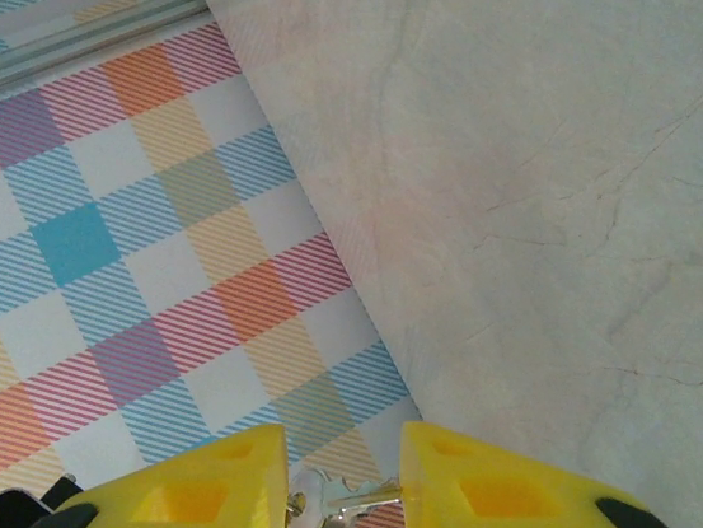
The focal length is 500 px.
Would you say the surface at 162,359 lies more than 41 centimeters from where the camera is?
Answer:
yes
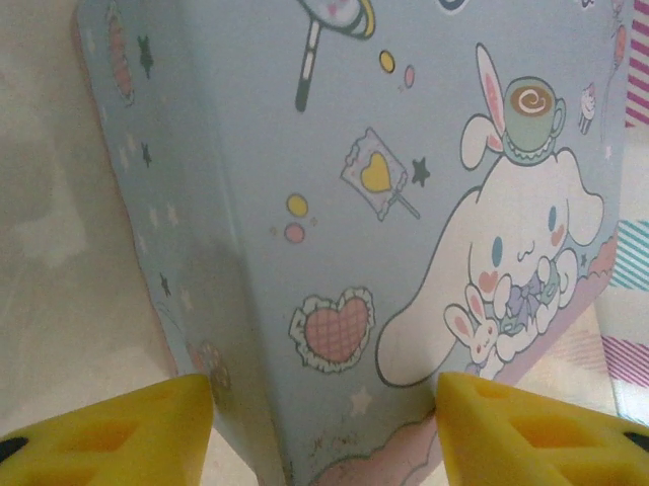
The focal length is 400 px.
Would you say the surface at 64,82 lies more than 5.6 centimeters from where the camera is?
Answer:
yes
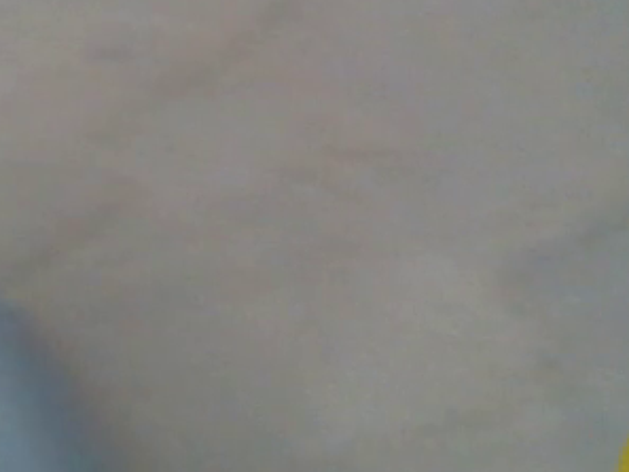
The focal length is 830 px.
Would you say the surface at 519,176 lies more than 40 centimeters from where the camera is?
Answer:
no
